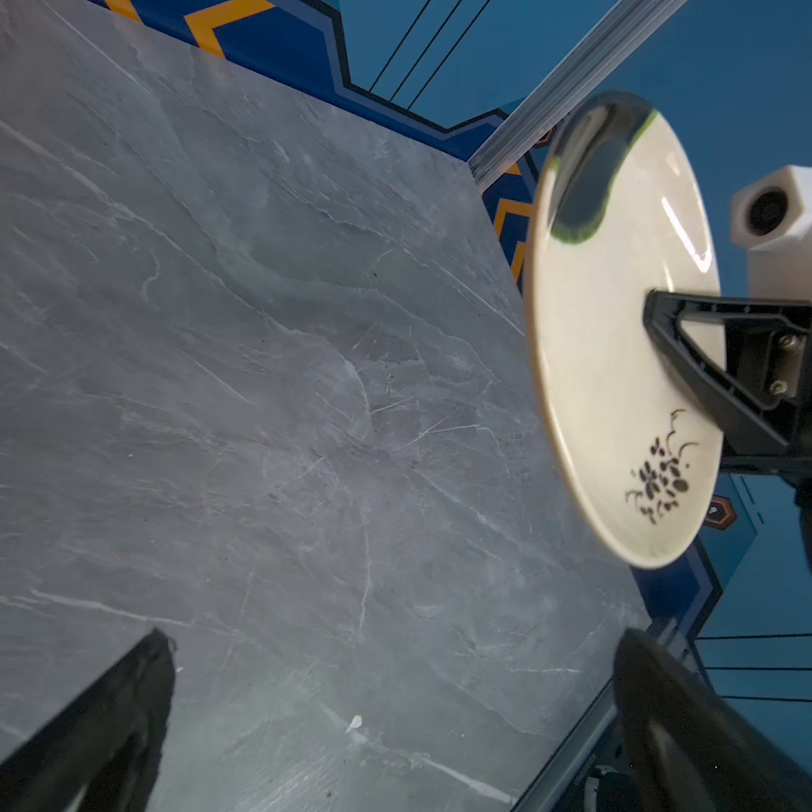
Question: how far is the cream plate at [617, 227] off the gripper centerline, left or right?
Answer: Right 8.8 cm

Question: How much up or down, in end-effector terms, separates the jaws' aim from the cream plate?
Answer: Up 6.5 cm

Question: how much further does the gripper need to advance to be level with the cream plate
Answer: 12.2 cm

